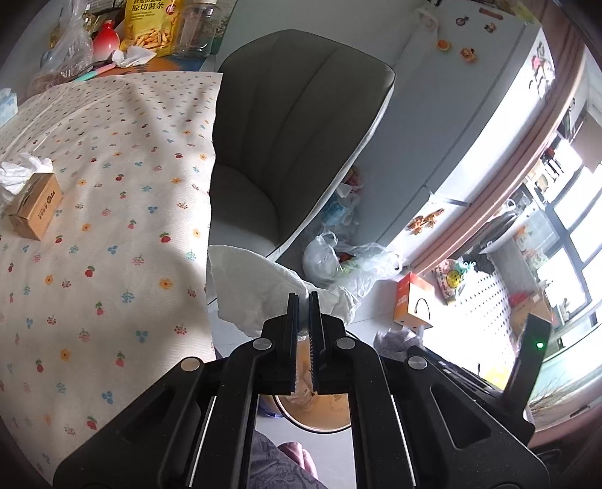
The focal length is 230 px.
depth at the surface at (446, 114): 0.61 metres
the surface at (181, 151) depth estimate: 0.18 metres
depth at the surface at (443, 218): 0.92 metres
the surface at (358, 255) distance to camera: 0.98 metres
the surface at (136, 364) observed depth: 0.08 metres
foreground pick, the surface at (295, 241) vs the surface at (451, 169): the surface at (451, 169)
